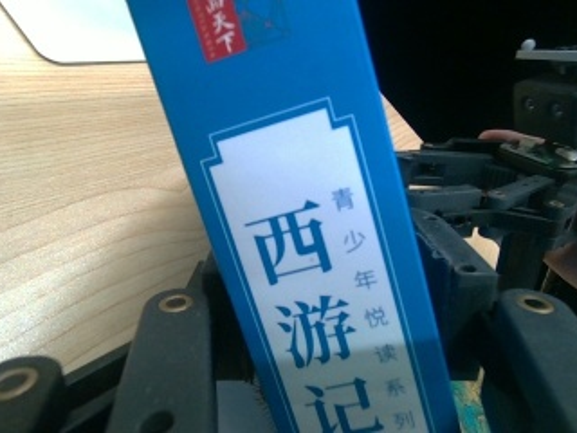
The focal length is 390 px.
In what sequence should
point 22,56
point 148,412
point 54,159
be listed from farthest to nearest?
point 22,56
point 54,159
point 148,412

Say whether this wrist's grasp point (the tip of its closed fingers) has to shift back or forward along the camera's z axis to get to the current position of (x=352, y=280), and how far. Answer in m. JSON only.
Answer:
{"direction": "back", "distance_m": 0.048}

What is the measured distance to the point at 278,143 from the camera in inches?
2.40

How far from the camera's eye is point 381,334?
0.221ft

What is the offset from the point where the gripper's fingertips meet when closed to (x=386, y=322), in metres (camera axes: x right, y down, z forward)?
(0.007, 0.011, -0.047)

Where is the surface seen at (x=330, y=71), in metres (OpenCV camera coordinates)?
(0.006, -0.021, 0.058)

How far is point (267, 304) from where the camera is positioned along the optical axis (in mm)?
69

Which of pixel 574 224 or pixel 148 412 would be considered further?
pixel 574 224

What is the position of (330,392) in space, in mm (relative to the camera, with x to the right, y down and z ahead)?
(8, 32, 71)

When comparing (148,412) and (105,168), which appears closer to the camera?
(148,412)

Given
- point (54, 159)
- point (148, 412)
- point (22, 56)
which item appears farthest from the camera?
point (22, 56)

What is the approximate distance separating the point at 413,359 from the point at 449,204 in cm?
11.8

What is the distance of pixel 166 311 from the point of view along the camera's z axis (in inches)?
2.91

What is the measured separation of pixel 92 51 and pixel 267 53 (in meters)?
0.216

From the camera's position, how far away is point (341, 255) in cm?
6.5

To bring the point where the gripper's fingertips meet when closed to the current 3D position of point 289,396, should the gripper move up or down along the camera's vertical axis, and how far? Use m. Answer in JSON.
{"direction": "down", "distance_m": 0.026}

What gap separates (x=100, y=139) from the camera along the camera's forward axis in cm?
20.0

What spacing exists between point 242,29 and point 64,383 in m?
0.061

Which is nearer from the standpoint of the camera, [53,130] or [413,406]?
[413,406]

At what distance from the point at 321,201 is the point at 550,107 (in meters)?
0.196

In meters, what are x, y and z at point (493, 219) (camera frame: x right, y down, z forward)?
(0.092, 0.001, 0.175)

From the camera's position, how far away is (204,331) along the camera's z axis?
68 mm

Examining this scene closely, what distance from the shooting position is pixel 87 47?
227 mm

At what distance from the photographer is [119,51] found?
242mm

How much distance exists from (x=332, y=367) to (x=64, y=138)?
17.8 cm

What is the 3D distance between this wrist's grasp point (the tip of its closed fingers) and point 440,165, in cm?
14.7
